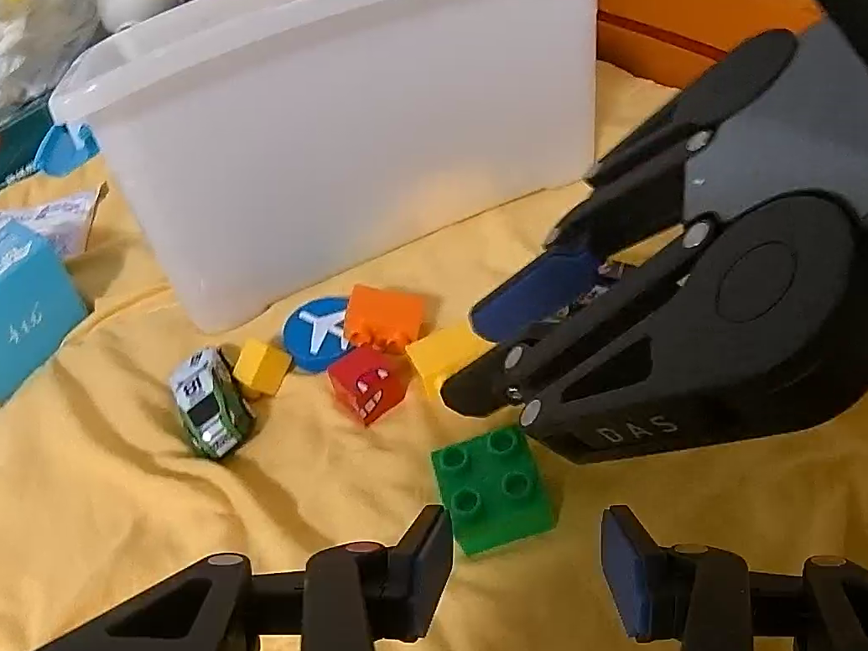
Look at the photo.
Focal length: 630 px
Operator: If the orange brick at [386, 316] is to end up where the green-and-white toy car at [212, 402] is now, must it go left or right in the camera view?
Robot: left
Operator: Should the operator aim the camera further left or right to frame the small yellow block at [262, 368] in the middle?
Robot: left
